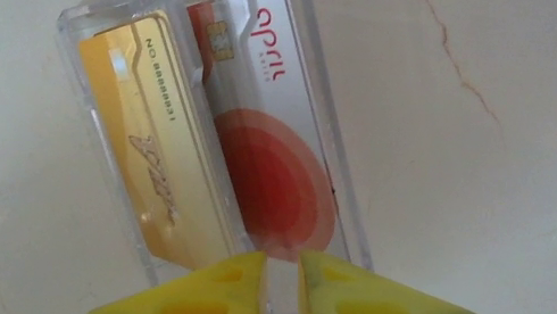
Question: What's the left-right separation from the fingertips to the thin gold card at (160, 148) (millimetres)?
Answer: 38 millimetres left or so.

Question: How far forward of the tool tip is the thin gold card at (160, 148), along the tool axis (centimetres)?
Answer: 4.9 centimetres along the approach axis.

